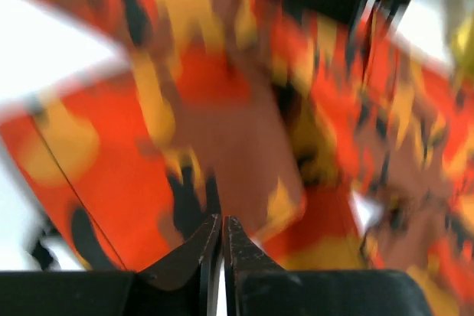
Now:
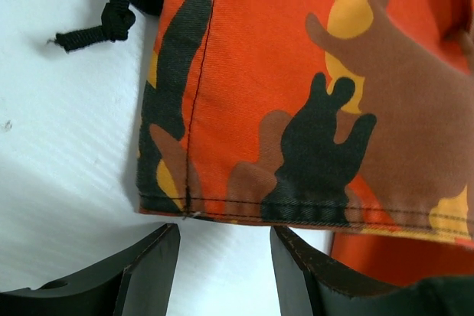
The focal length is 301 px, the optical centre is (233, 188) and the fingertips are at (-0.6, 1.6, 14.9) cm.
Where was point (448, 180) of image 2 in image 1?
[267, 183]
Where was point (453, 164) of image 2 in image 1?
[265, 172]
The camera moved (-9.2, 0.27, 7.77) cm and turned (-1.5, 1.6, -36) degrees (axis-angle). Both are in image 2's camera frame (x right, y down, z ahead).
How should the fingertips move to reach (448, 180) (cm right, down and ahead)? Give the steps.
Same point in image 1: (267, 183)
Lens distortion: small
Without the rotation = (267, 183) rotated by (1.5, -1.6, 36) degrees = (258, 194)
Shift in x = 258 - 448 = -190 px
Pixels from centre = 258 - 233 = 25 px
Depth = (focal length * move right - pixels from centre * move ahead) / shift = (301 * (-9.2) - 25 * 7.77) / (-190) = (-2769.2 - 194.25) / (-190) = -2963.45 / (-190) = 15.6 cm
Right of the camera: about 11.3 cm
Down from the camera: about -0.4 cm
Offset = (right, down, depth) - fingertips = (11.3, -0.4, 15.6) - (-0.6, 1.6, 14.9) = (11.9, -2.0, 0.7) cm
Is that point where the fingertips would close? no
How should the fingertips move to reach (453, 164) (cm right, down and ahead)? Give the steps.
Same point in image 1: (265, 172)
Lens distortion: small
Without the rotation = (265, 172) rotated by (1.5, -1.6, 36) degrees = (263, 184)
Shift in x = 263 - 453 = -190 px
Pixels from centre = 263 - 233 = 30 px
Depth = (focal length * move right - pixels from centre * move ahead) / shift = (301 * (-9.2) - 30 * 7.77) / (-190) = (-2769.2 - 233.1) / (-190) = -3002.3 / (-190) = 15.8 cm
Right of the camera: about 11.7 cm
Down from the camera: about -1.2 cm
Offset = (right, down, depth) - fingertips = (11.7, -1.2, 15.8) - (-0.6, 1.6, 14.9) = (12.3, -2.8, 0.9) cm
Is that point where the fingertips would close? no
